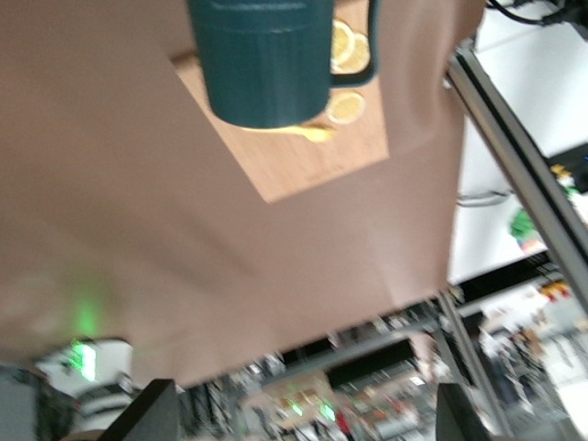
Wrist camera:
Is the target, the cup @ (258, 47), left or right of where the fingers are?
Should be left.
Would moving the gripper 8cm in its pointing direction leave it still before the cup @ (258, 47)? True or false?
False.
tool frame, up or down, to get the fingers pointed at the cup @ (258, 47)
It's up in the gripper's frame.
